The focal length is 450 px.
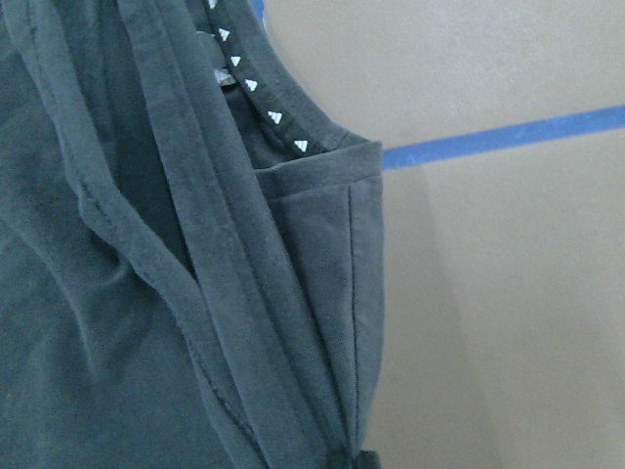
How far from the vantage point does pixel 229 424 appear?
166 millimetres

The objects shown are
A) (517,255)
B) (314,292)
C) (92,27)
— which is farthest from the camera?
(92,27)

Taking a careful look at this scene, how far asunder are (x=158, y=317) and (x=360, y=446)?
0.105 meters

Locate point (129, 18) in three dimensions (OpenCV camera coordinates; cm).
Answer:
(-8.6, -10.0, 21.0)

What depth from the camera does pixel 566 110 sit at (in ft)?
0.652

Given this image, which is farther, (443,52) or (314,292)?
(443,52)

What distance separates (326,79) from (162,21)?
0.261ft

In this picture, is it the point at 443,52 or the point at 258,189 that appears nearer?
the point at 258,189

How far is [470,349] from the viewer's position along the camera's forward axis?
0.192 m

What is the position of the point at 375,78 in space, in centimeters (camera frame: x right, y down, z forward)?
(2.9, -7.4, 21.5)

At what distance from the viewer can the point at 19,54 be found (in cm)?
22.1

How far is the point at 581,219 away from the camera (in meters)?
0.192

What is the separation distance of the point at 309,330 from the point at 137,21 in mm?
162

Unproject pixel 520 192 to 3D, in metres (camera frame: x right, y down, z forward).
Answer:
(0.090, -0.017, 0.197)

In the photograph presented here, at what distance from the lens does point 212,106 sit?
0.196 m

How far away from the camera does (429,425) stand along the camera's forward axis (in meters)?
0.191

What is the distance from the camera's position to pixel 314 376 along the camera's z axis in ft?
0.517

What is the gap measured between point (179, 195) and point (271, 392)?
85mm

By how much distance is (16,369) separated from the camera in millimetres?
210

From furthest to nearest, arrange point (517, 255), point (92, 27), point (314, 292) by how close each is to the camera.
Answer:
point (92, 27)
point (517, 255)
point (314, 292)

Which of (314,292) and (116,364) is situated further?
(116,364)

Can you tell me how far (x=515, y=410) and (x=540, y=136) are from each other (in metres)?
0.118

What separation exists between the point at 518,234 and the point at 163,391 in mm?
169
